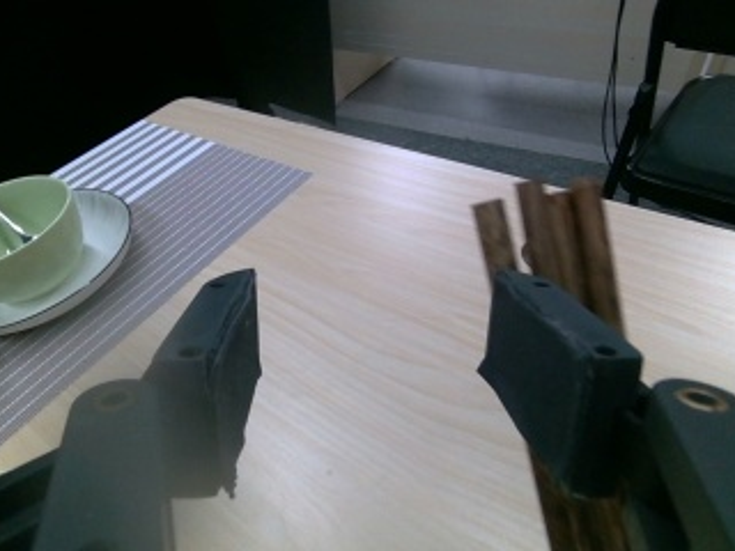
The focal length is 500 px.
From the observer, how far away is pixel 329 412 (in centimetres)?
31.8

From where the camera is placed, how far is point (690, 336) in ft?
1.10

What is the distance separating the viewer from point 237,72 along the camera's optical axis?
1.70 meters

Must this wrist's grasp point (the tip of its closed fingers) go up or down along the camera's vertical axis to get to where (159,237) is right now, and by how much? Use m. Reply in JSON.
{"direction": "up", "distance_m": 0.042}

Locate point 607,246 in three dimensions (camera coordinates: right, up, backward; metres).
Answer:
(0.062, 0.007, -0.134)

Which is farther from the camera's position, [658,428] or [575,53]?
[575,53]

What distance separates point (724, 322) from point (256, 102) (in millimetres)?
1668

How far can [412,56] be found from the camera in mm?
1683

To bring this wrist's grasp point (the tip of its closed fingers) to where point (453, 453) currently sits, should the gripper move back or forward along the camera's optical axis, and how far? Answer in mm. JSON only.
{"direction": "forward", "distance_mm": 180}

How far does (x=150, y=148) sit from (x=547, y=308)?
607 millimetres

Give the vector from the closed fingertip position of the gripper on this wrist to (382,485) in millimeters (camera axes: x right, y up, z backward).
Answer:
(8, -113, -171)

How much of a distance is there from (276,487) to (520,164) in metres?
1.54

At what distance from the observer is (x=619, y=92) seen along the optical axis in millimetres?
1418

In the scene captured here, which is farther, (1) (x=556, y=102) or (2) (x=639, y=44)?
(1) (x=556, y=102)

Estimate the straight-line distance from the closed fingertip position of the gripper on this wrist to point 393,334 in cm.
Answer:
24.8

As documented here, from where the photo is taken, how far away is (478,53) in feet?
5.11

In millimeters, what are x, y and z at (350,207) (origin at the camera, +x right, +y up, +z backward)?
(-17, 63, -466)

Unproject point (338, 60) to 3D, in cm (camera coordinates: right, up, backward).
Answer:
(-11.4, 82.9, -191.5)

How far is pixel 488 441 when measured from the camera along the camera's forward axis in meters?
0.30

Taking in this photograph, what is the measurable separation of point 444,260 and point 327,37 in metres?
1.23

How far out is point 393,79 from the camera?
2.11m

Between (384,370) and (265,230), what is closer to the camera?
(384,370)

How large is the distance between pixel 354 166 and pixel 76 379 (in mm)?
320

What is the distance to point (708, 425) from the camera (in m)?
0.06

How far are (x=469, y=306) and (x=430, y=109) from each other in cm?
167.0

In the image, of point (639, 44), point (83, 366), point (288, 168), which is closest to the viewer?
point (83, 366)

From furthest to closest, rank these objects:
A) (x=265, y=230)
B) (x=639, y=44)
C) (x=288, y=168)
(x=639, y=44), (x=288, y=168), (x=265, y=230)
